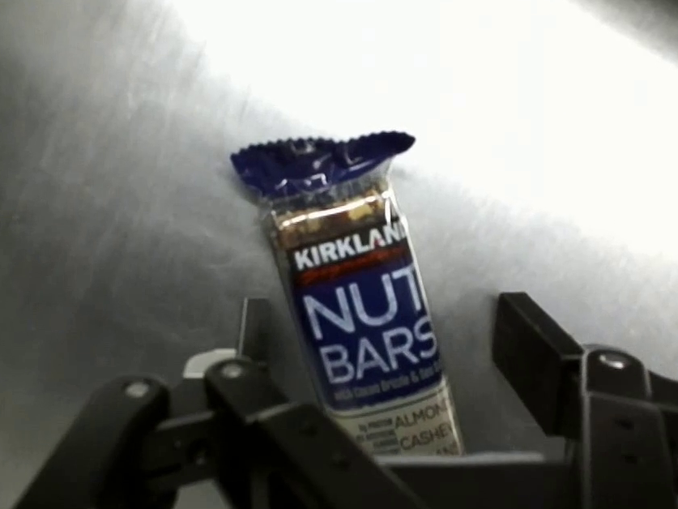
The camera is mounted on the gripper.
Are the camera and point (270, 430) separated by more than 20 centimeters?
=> no
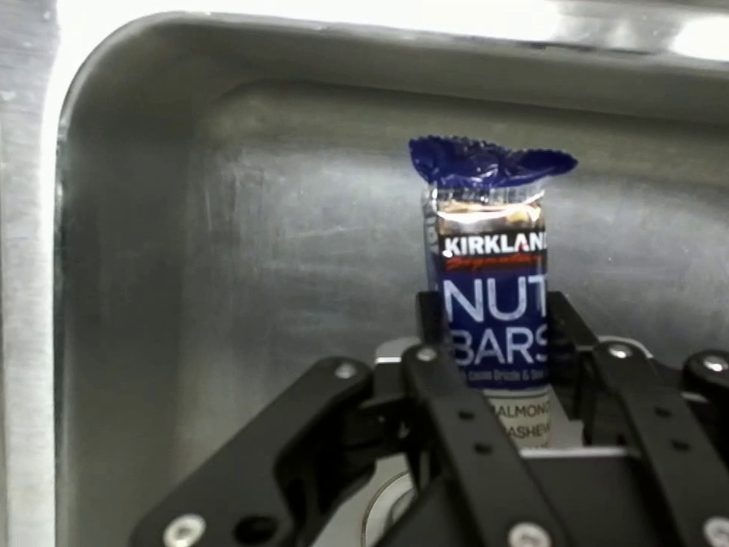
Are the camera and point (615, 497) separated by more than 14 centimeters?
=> no
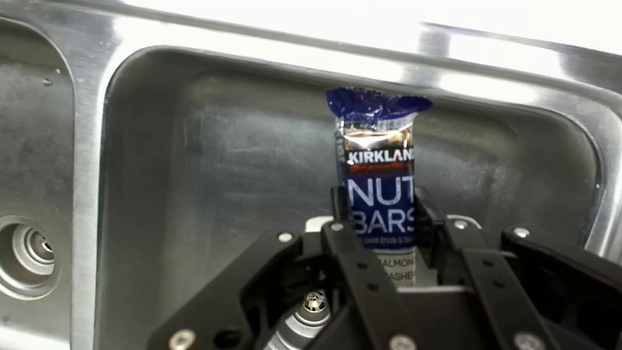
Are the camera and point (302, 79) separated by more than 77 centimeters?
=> no
